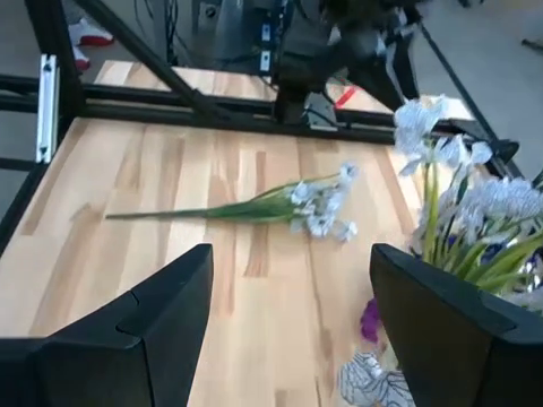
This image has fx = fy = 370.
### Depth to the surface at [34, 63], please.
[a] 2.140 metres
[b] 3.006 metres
[a] 2.140 metres

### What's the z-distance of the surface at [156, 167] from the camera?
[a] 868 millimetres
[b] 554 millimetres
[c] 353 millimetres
[b] 554 millimetres

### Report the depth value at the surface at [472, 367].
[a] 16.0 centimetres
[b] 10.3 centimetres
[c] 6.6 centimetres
[c] 6.6 centimetres

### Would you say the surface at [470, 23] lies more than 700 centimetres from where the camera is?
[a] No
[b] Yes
[a] No

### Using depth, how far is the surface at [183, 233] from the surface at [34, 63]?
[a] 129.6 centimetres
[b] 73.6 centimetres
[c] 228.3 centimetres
[c] 228.3 centimetres

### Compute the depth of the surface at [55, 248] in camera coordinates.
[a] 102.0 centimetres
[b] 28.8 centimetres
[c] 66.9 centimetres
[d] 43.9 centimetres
[d] 43.9 centimetres

